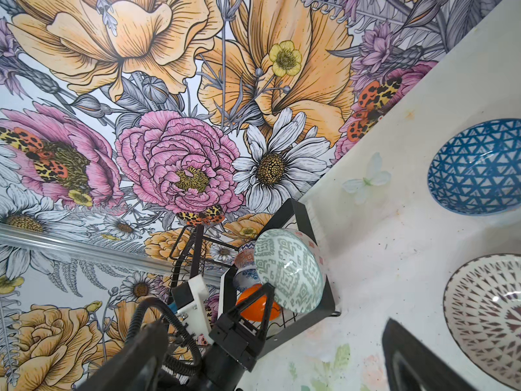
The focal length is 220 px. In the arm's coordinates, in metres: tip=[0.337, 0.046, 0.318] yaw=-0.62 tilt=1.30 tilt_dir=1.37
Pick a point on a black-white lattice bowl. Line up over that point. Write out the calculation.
Black-white lattice bowl: at (517, 303)
Going straight down, the gripper lands at: (500, 355)
Gap right in the image: about 0.028 m
Gap up in the image: about 0.045 m
Image right, in the arm's axes = (cos(yaw), sin(yaw)) = (cos(-0.62), sin(-0.62)) = (0.814, -0.581)
Image up, in the arm's axes = (-sin(yaw), cos(yaw)) = (0.581, 0.814)
Move = gap right * image right + gap up * image up = 0.028 * (0.814, -0.581) + 0.045 * (0.581, 0.814) = (0.049, 0.020) m
Goal = tip + move = (0.337, 0.046) + (0.049, 0.020) = (0.386, 0.066) m
Distance to move = sqrt(0.049^2 + 0.020^2) = 0.053 m
Already lined up (within 0.02 m)? 0.053 >= 0.02, so no
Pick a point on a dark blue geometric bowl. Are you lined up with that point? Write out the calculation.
Dark blue geometric bowl: at (497, 163)
Going straight down, the gripper lands at: (500, 355)
Gap right in the image: about 0.083 m
Gap up in the image: about 0.199 m
Image right, in the arm's axes = (cos(yaw), sin(yaw)) = (cos(-0.62), sin(-0.62)) = (0.814, -0.581)
Image up, in the arm's axes = (-sin(yaw), cos(yaw)) = (0.581, 0.814)
Move = gap right * image right + gap up * image up = 0.083 * (0.814, -0.581) + 0.199 * (0.581, 0.814) = (0.183, 0.114) m
Goal = tip + move = (0.337, 0.046) + (0.183, 0.114) = (0.520, 0.160) m
Distance to move = sqrt(0.183^2 + 0.114^2) = 0.216 m
Lined up (within 0.02 m)? 0.216 >= 0.02, so no
